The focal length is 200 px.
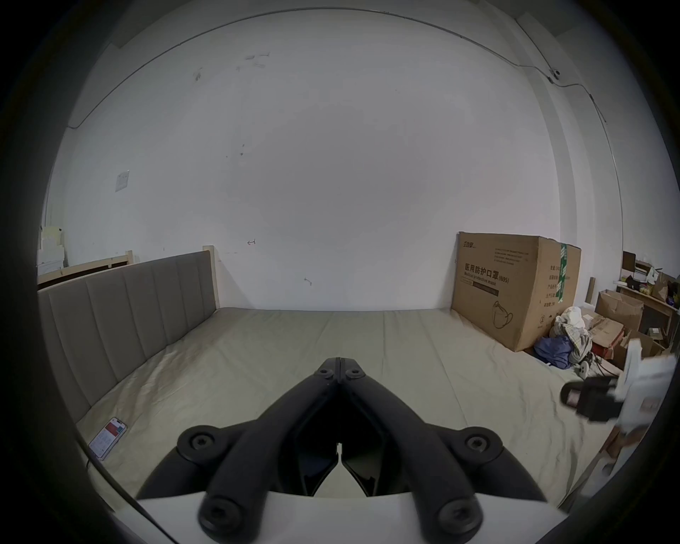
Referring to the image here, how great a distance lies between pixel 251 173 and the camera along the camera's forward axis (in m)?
1.01

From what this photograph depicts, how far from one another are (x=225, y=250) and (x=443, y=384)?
1258 mm

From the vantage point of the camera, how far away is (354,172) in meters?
1.04

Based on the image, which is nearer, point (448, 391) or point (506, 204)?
point (448, 391)

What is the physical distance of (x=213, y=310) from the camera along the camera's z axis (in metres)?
1.03

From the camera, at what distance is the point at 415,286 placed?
117.8 cm

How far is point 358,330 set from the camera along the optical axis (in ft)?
2.96

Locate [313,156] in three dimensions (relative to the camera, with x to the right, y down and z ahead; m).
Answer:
(-0.151, -0.661, 1.008)

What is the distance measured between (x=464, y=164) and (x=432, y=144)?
0.26 meters

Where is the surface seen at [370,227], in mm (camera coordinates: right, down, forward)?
(168, -252, 1101)

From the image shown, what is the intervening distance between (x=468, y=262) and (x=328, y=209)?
0.87 meters

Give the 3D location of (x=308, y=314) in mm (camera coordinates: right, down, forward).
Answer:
(-175, 229, 1069)

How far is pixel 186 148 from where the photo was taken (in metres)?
0.93

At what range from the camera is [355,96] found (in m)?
0.93

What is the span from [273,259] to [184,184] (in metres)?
0.83

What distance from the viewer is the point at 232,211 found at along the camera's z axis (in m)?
1.04

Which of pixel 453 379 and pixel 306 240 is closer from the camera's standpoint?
pixel 453 379

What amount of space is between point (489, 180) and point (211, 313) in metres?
2.01

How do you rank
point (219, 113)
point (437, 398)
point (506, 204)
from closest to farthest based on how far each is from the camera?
point (437, 398) → point (219, 113) → point (506, 204)

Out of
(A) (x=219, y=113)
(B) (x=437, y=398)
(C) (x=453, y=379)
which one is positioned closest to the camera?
(B) (x=437, y=398)

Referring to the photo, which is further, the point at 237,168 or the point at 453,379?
the point at 237,168

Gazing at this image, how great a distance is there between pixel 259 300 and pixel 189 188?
886 millimetres

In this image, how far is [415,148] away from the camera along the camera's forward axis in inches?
39.94
